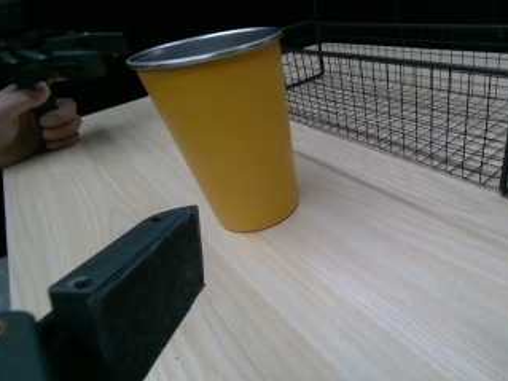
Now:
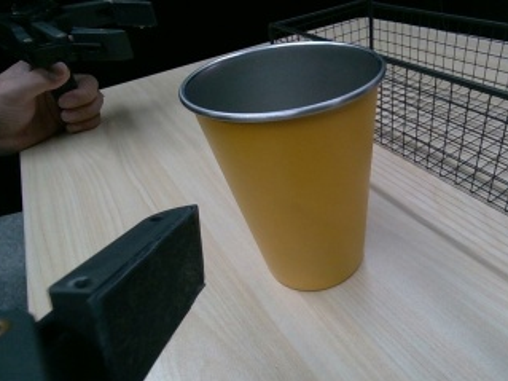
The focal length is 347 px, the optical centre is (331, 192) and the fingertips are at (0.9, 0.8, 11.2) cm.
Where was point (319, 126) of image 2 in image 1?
[233, 71]
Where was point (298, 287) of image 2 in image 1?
[240, 230]
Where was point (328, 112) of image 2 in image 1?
[238, 56]
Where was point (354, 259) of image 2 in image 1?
[287, 202]
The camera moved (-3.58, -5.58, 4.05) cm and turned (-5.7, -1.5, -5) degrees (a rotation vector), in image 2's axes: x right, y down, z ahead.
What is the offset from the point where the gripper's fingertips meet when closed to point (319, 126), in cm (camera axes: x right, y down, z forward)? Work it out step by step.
In image 1: (233, 71)
Lens distortion: small
Corrected for the turn = (233, 71) rotated by (5.7, 1.5, 5) degrees = (252, 24)
Disparity in y = 24 - 126 = -102 px
Pixels from centre = 24 - 192 = -168 px
Depth = (focal length * move down - pixels from centre * move ahead) / disparity = (347 * (-5.58) - (-168) * 4.05) / (-102) = (-1936.26 - (-680.4)) / (-102) = -1255.86 / (-102) = 12.3 cm
Right of the camera = (x - centre x) * depth / focal length = (319 - 331) * 12.3 / 347 = -0.4 cm
Down from the camera = (y - centre y) * depth / focal length = (126 - 192) * 12.3 / 347 = -2.3 cm
Offset = (right, down, depth) - fingertips = (-0.4, -2.3, 12.3) - (0.9, 0.8, 11.2) = (-1.3, -3.1, 1.1) cm
Would the fingertips close on that exact spot? no
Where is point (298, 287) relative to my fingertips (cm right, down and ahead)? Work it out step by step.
In image 1: (240, 230)
Lens distortion: small
Corrected for the turn = (240, 230) rotated by (5.7, 1.5, 5) degrees = (249, 188)
Disparity in y = 188 - 287 = -99 px
Pixels from centre = 188 - 192 = -4 px
Depth = (focal length * move down - pixels from centre * move ahead) / disparity = (347 * (-5.58) - (-4) * 4.05) / (-99) = (-1936.26 - (-16.2)) / (-99) = -1920.06 / (-99) = 19.4 cm
Right of the camera = (x - centre x) * depth / focal length = (298 - 331) * 19.4 / 347 = -1.8 cm
Down from the camera = (y - centre y) * depth / focal length = (287 - 192) * 19.4 / 347 = 5.3 cm
Offset = (right, down, depth) - fingertips = (-1.8, 5.3, 19.4) - (0.9, 0.8, 11.2) = (-2.7, 4.5, 8.2) cm
Would the fingertips close on that exact spot? no
